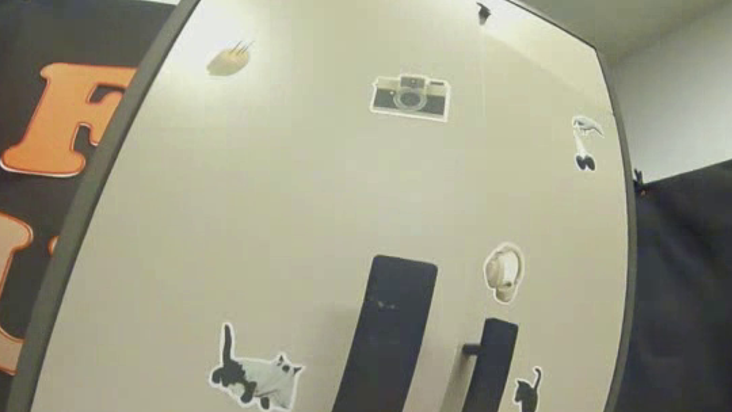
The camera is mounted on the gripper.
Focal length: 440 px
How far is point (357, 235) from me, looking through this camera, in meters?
0.316 m
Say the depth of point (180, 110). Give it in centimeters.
33.4 cm
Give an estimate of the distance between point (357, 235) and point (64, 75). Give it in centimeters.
89.5 cm
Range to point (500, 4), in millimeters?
558 mm
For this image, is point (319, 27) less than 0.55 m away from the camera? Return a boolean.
True
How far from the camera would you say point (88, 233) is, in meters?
0.278 m
